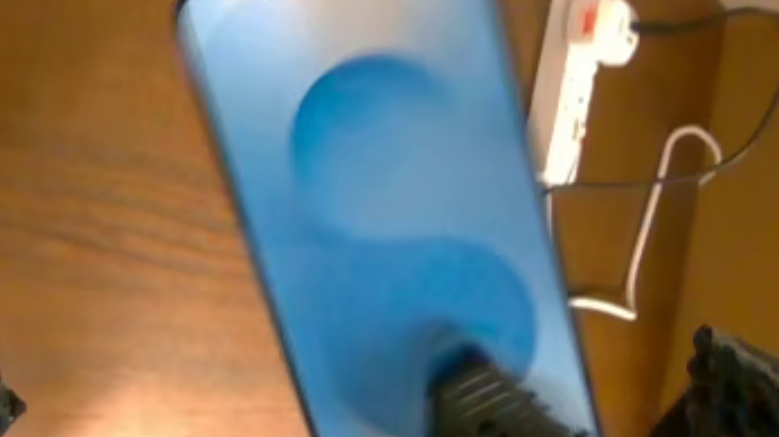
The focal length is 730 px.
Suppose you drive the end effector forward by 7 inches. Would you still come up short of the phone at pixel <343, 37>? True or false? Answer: false
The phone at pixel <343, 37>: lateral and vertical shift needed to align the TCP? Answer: left by 0.1 inches and up by 0.6 inches
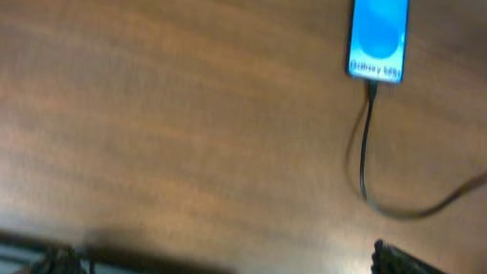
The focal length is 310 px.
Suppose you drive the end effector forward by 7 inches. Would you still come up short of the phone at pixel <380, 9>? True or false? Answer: true
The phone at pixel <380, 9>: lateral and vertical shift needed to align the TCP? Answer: right by 7.4 inches and up by 2.6 inches
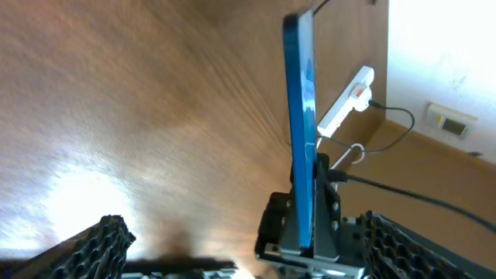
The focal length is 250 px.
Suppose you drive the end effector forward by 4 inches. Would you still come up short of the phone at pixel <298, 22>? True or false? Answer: false
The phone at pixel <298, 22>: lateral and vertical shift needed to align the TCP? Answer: right by 0.9 inches and up by 2.8 inches
